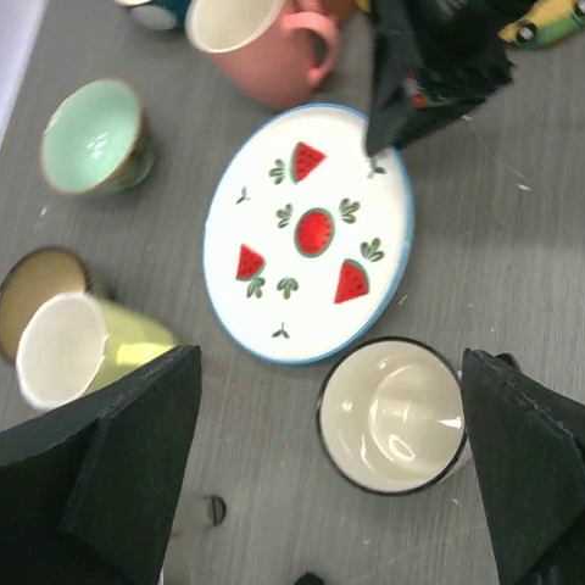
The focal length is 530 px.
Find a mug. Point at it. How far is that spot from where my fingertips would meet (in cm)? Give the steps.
Where the fingertips would meet: pixel (330, 359), depth: about 14.9 cm
Mug: pixel (390, 413), depth: about 34.5 cm
Forward = object depth - fingertip depth = 34.5 - 14.9 = 19.6 cm
Right of the fingertips: about 3.6 cm
Down from the fingertips: about 5.9 cm
Distance = sqrt(forward^2 + right^2 + down^2) = sqrt(19.6^2 + 3.6^2 + 5.9^2) = 20.8 cm
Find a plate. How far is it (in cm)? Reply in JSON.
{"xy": [311, 207], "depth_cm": 43.1}
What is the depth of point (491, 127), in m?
0.42
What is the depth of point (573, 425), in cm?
8.7
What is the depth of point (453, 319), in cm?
39.1
